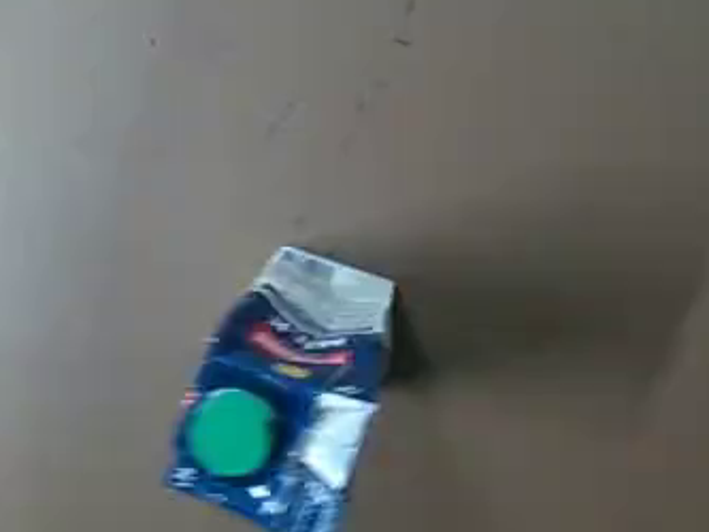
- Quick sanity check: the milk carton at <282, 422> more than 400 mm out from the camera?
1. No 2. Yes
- 1
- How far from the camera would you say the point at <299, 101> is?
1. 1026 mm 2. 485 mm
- 2
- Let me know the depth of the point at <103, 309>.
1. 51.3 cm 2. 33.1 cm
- 1
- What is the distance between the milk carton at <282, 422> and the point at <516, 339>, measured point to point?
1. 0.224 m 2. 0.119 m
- 1
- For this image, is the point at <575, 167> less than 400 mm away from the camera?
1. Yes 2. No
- 2
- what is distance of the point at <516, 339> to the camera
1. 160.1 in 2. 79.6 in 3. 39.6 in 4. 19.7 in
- 4
